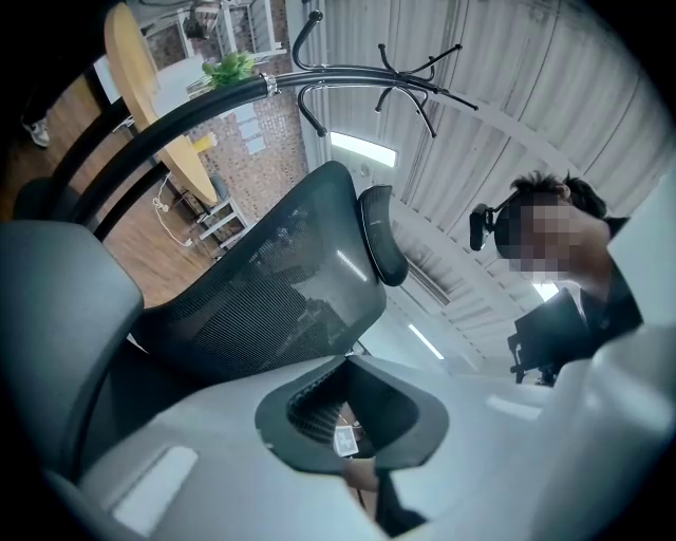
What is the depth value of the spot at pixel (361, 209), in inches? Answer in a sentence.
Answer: The spot at pixel (361, 209) sits 14.7 inches from the camera.
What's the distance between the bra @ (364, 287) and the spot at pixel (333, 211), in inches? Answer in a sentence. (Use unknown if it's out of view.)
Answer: unknown
